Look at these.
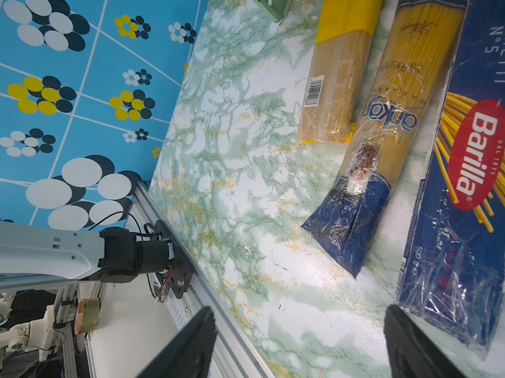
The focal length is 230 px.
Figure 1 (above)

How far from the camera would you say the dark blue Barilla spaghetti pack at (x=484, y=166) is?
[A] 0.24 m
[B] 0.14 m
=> [B] 0.14 m
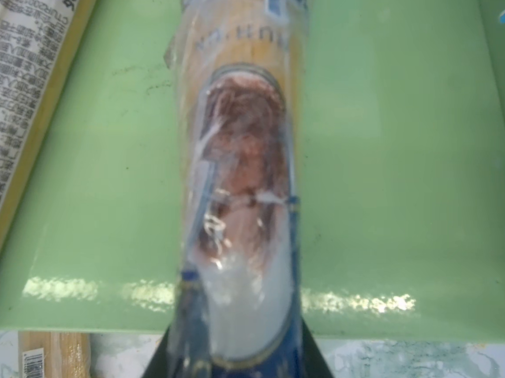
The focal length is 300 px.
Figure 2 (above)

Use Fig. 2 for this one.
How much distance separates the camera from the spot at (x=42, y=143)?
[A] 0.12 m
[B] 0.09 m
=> [A] 0.12 m
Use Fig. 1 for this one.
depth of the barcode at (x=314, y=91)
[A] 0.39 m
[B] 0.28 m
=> [B] 0.28 m
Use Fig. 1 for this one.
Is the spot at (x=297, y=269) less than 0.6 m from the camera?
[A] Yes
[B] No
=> [A] Yes
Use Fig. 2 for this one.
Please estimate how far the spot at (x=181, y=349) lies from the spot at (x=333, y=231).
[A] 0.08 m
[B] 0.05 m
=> [A] 0.08 m
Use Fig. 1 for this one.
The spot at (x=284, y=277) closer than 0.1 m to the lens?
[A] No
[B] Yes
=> [A] No
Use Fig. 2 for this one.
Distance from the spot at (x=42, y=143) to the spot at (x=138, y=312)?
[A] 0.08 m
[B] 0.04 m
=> [A] 0.08 m
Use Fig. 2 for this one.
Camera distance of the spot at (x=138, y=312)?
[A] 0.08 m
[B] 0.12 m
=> [B] 0.12 m
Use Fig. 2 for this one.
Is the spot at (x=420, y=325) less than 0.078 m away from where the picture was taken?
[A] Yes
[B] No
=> [B] No
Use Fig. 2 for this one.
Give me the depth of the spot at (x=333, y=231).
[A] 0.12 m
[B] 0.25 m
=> [A] 0.12 m
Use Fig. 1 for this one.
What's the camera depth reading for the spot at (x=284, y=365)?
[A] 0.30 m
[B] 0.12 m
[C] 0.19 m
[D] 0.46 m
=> [A] 0.30 m
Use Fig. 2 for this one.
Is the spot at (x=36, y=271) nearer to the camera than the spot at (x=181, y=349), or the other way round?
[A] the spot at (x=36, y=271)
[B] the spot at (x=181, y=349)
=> [B] the spot at (x=181, y=349)
